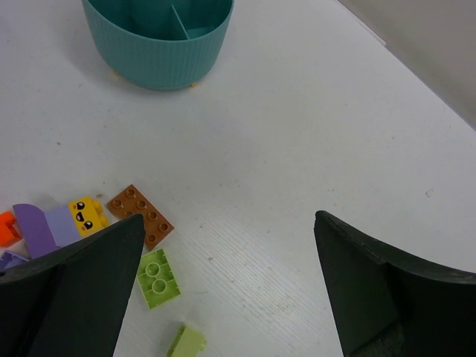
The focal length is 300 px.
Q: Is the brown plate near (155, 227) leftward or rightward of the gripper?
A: left
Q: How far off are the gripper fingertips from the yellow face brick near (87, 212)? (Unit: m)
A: approx. 0.17 m
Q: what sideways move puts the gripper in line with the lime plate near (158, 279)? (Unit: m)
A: 0.07 m left
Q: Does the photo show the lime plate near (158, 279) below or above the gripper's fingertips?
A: below
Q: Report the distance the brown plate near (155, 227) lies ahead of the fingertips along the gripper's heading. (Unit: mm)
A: approx. 71 mm
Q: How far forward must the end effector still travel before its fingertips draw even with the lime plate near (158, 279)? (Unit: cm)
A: approx. 2 cm
